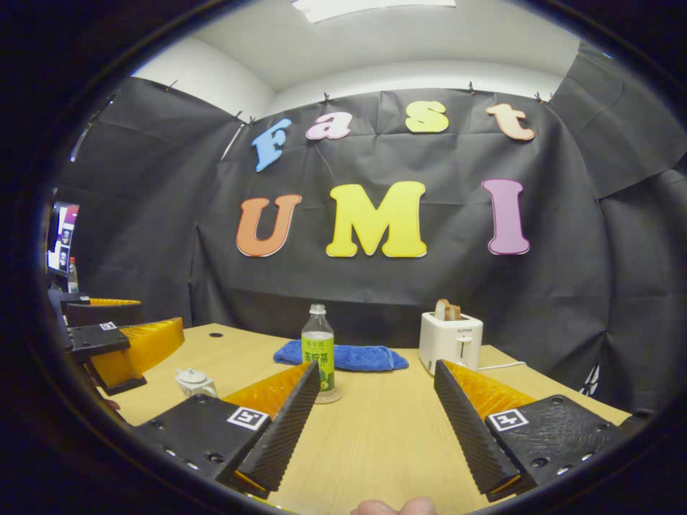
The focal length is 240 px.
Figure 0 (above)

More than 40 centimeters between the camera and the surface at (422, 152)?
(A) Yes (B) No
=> A
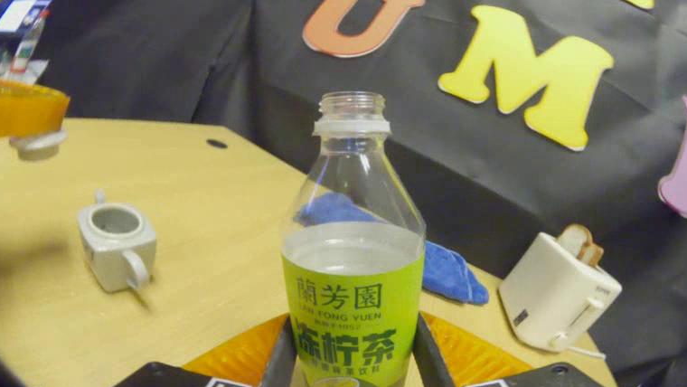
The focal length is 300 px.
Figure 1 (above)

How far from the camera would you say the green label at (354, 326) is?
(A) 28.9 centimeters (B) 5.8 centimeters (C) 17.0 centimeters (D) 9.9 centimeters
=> D
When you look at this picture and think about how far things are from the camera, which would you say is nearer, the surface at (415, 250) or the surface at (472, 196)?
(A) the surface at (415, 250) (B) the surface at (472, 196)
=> A
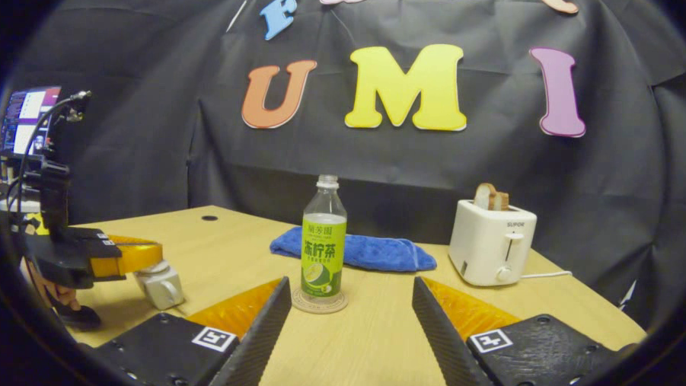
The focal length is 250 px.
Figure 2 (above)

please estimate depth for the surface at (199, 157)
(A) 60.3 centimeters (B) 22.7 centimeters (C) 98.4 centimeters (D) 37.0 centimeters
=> C
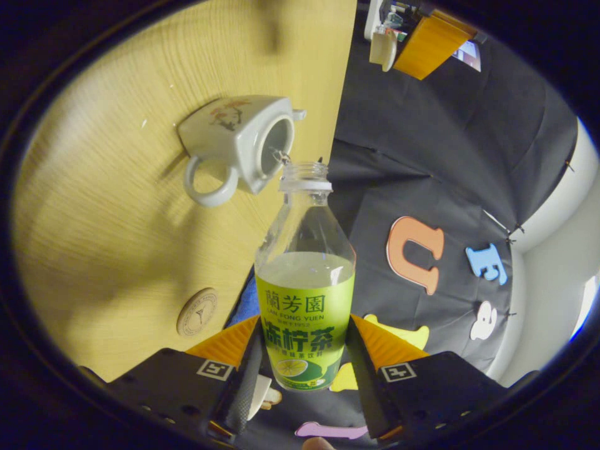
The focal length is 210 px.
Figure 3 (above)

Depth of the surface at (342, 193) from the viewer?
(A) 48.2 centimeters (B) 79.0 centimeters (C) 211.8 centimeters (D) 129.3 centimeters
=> B
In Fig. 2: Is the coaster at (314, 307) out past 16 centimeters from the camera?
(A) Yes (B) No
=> A
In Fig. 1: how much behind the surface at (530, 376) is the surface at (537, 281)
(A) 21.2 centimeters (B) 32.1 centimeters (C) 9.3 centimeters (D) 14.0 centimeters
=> B
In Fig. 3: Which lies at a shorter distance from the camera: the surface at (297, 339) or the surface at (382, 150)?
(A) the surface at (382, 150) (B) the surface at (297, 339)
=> B
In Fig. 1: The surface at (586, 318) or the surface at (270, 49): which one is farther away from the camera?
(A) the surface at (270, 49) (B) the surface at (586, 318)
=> A
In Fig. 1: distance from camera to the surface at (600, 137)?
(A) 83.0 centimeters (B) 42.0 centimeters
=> B
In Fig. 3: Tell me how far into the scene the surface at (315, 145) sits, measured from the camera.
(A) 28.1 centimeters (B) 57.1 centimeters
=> B
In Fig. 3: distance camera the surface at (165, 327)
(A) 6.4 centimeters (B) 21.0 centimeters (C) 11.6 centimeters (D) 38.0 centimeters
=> B
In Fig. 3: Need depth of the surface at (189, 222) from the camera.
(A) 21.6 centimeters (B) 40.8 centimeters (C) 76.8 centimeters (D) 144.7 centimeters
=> A
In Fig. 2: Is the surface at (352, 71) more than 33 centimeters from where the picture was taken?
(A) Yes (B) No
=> A
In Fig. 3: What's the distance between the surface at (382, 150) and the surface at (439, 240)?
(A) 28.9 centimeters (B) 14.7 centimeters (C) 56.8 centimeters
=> C
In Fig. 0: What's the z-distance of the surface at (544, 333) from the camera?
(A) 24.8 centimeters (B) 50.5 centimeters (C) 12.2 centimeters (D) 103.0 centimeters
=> B
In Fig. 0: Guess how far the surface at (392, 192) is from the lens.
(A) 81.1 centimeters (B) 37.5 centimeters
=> A
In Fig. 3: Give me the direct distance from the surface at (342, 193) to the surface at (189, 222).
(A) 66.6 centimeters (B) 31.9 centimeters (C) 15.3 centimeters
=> A
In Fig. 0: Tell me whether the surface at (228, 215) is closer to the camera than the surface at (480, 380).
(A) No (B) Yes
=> A
